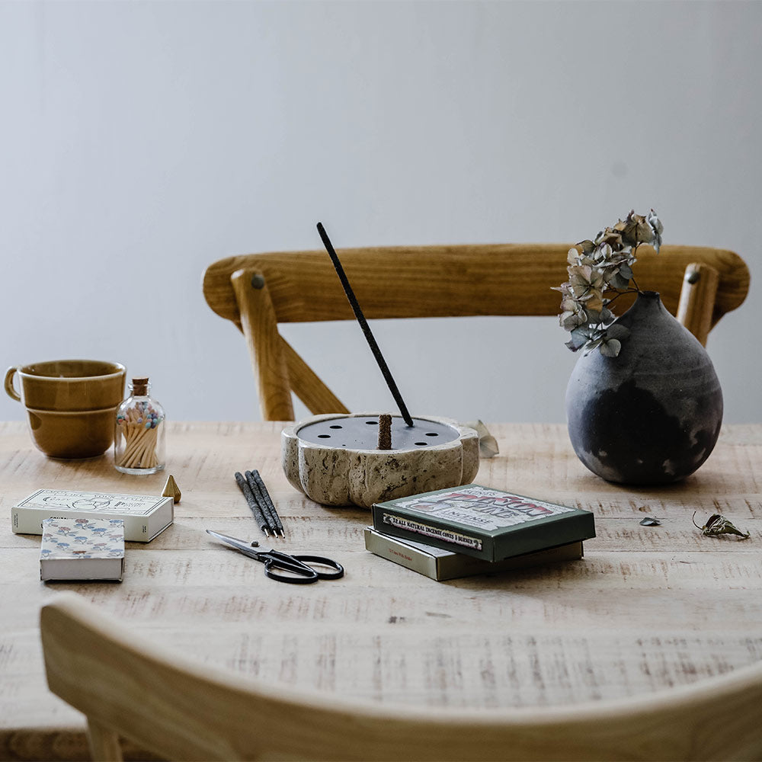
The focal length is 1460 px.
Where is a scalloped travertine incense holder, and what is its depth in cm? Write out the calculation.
Position in the image: (372, 468)
Edge pixels: (282, 459), (477, 456)
Size in pixels = sqrt((477 - 282)^2 + (459 - 456)^2) = 195 px
Actual size: about 14.1 cm
Depth = focal length * actual size / size in pixels = 1460 * 14.1 / 195 = 105.6 cm
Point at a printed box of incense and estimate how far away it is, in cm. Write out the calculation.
Position in the image: (482, 522)
Edge pixels: (372, 514), (593, 528)
Size in pixels = sqrt((593 - 372)^2 + (528 - 514)^2) = 221 px
Actual size: about 14.4 cm
Depth = focal length * actual size / size in pixels = 1460 * 14.4 / 221 = 95.1 cm
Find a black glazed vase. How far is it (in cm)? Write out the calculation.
Position in the image: (645, 401)
Edge pixels: (625, 483), (657, 294)
Size in pixels = sqrt((657 - 625)^2 + (483 - 294)^2) = 192 px
Actual size: about 14.4 cm
Depth = focal length * actual size / size in pixels = 1460 * 14.4 / 192 = 109.5 cm
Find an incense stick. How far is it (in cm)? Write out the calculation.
Position in the image: (365, 326)
Edge pixels: (318, 222), (411, 425)
Size in pixels = sqrt((411 - 318)^2 + (425 - 222)^2) = 223 px
Actual size: about 17.2 cm
Depth = focal length * actual size / size in pixels = 1460 * 17.2 / 223 = 112.6 cm
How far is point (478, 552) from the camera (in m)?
0.92
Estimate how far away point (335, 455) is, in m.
1.04
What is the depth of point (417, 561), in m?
0.94
